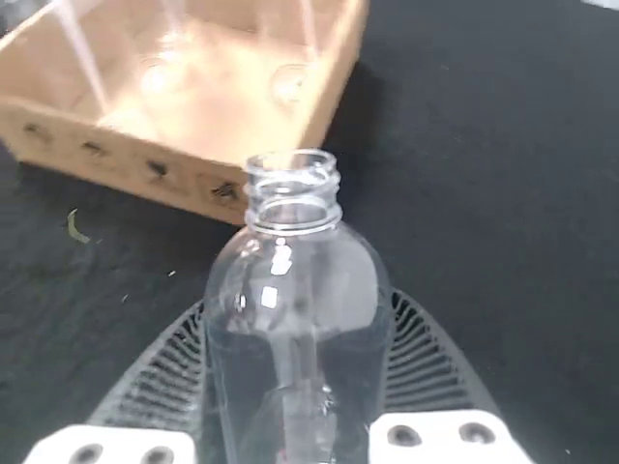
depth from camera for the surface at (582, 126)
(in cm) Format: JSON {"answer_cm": 25.2}
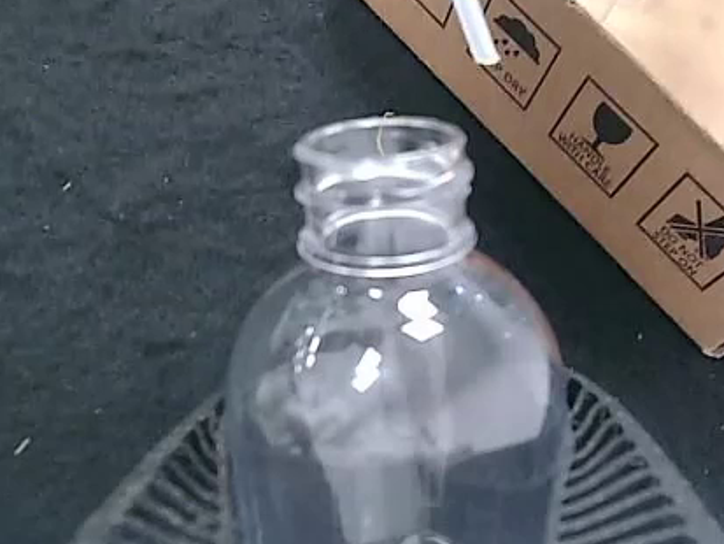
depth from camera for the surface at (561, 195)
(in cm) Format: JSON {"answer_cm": 19.7}
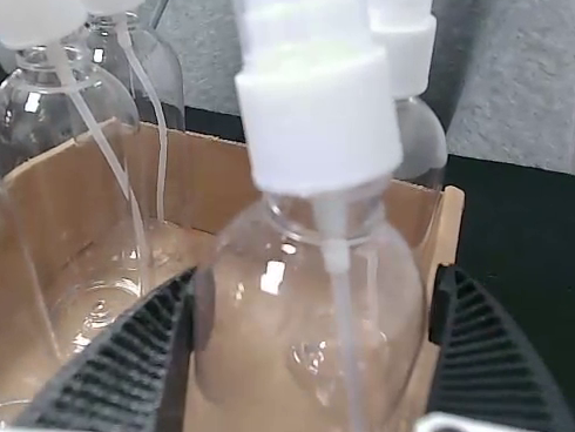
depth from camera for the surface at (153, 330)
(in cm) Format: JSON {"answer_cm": 10.3}
